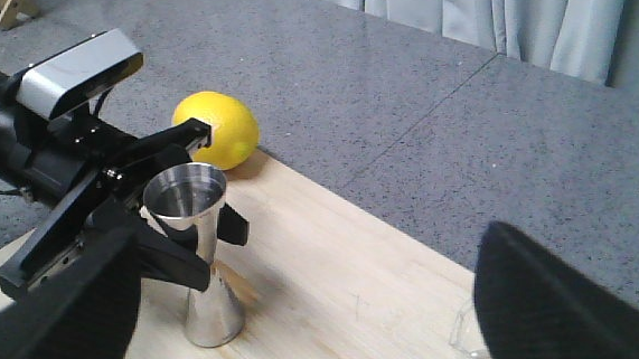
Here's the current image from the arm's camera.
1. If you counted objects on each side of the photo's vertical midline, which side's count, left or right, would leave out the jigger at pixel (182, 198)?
Right
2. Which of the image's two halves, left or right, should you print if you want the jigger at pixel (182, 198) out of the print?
Right
